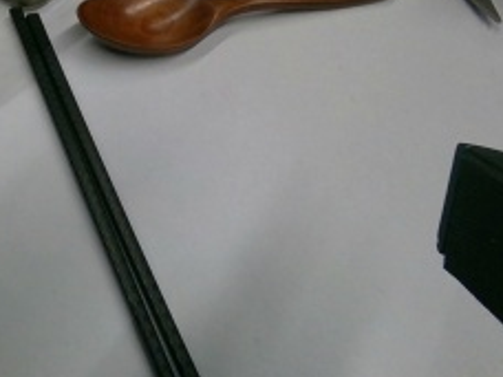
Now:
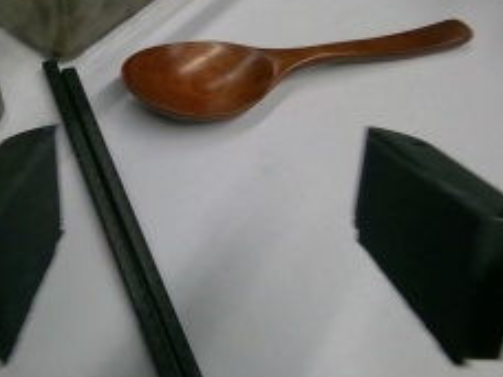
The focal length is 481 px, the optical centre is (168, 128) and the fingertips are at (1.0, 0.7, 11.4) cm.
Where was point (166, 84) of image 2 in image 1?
[118, 24]
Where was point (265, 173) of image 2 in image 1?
[204, 96]
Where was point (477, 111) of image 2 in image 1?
[396, 51]
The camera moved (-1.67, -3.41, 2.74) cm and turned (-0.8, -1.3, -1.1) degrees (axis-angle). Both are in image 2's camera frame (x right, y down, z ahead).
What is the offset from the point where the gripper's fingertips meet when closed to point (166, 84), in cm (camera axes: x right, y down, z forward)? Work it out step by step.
In image 1: (118, 24)
Lens distortion: small
With the camera's turn undone = (118, 24) rotated by (0.8, 1.3, 1.1) degrees = (131, 16)
Disparity in y = 16 - 84 = -68 px
Pixels from centre = 16 - 128 = -112 px
Depth = (focal length * move down - pixels from centre * move ahead) / disparity = (481 * (-3.41) - (-112) * 2.74) / (-68) = (-1640.21 - (-306.88)) / (-68) = -1333.33 / (-68) = 19.6 cm
Right of the camera = (x - centre x) * depth / focal length = (166 - 168) * 19.6 / 481 = -0.1 cm
Down from the camera = (y - centre y) * depth / focal length = (84 - 128) * 19.6 / 481 = -1.8 cm
From the fingertips = (right, down, depth) - fingertips = (-0.1, -1.8, 19.6) - (1.0, 0.7, 11.4) = (-1.1, -2.5, 8.2) cm
Would the fingertips close on that exact spot? no
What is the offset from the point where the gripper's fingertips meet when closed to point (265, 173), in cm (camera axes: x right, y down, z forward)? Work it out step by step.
In image 1: (204, 96)
Lens distortion: small
With the camera's turn undone = (204, 96) rotated by (0.8, 1.3, 1.1) degrees = (216, 90)
Disparity in y = 90 - 173 = -83 px
Pixels from centre = 90 - 128 = -38 px
Depth = (focal length * move down - pixels from centre * move ahead) / disparity = (481 * (-3.41) - (-38) * 2.74) / (-83) = (-1640.21 - (-104.12)) / (-83) = -1536.09 / (-83) = 18.5 cm
Right of the camera = (x - centre x) * depth / focal length = (265 - 168) * 18.5 / 481 = 3.7 cm
Down from the camera = (y - centre y) * depth / focal length = (173 - 128) * 18.5 / 481 = 1.7 cm
From the fingertips = (right, down, depth) - fingertips = (3.7, 1.7, 18.5) - (1.0, 0.7, 11.4) = (2.7, 1.0, 7.1) cm
Would the fingertips close on that exact spot? no
